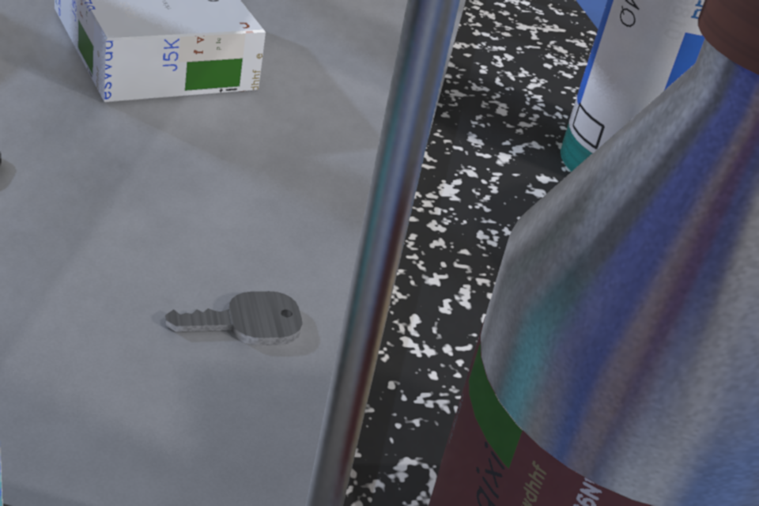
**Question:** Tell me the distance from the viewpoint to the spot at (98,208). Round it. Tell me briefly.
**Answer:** 40 centimeters, roughly.

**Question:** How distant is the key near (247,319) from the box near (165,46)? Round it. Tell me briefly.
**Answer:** About 15 centimeters.

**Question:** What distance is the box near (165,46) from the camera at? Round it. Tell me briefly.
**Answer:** Approximately 46 centimeters.

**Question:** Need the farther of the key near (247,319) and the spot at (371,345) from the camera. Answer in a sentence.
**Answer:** The key near (247,319), it's more distant.

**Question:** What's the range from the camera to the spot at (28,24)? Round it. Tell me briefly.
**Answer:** 51 centimeters from the camera.

